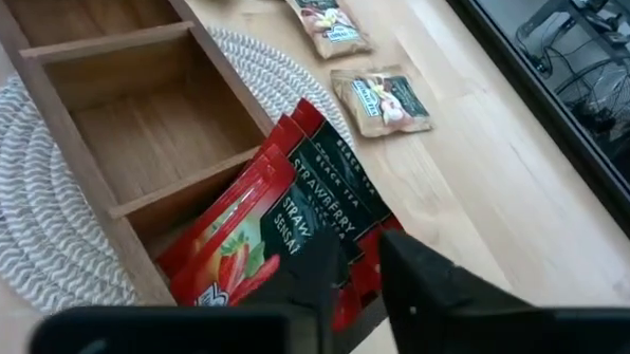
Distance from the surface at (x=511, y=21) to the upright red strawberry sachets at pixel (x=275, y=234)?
280.4 cm
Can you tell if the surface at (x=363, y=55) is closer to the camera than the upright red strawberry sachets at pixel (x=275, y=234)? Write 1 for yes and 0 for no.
0
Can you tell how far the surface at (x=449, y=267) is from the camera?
7.3 cm
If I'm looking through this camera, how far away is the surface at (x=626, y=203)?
29.5 cm
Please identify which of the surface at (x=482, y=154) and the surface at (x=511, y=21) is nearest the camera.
The surface at (x=482, y=154)
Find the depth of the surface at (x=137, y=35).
16.6 cm
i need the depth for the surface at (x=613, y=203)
30.2 cm
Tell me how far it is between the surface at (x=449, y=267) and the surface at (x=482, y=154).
24.3 cm
